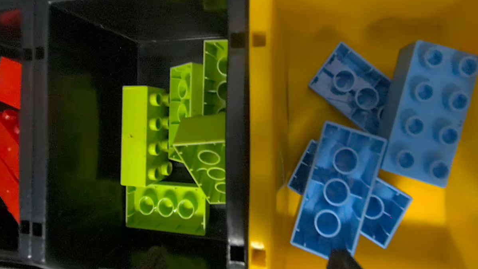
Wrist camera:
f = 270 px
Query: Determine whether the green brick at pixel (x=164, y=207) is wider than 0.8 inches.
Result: Yes
